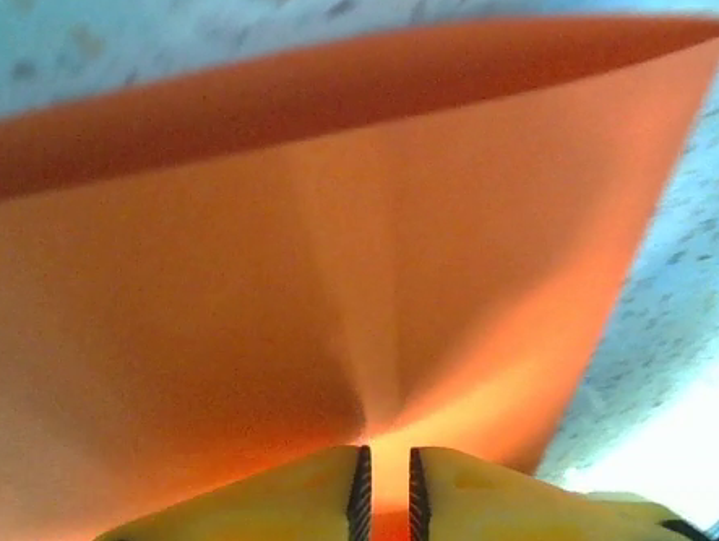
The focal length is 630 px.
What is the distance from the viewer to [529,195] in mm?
86

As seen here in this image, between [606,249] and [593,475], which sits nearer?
[606,249]

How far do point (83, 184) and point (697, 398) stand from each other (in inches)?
7.45

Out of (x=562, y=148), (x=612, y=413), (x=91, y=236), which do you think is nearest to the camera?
(x=91, y=236)

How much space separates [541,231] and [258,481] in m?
0.052

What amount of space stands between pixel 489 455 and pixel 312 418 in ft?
0.174

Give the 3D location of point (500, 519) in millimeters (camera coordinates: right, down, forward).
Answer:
(15, 27, 69)

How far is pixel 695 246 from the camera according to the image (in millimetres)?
130

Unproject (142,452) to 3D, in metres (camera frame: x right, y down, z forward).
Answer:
(-0.026, 0.022, 0.078)

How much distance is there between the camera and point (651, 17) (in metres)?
0.083

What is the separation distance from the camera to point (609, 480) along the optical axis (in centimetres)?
18.8

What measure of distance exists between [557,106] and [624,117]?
0.015 meters

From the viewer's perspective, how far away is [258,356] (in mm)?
78

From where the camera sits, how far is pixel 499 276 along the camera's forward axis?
9.4 cm

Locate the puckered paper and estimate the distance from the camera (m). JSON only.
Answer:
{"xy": [268, 278], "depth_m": 0.072}

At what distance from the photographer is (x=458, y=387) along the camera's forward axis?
107 millimetres

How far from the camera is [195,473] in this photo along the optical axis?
0.282 ft

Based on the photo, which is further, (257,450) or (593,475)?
(593,475)
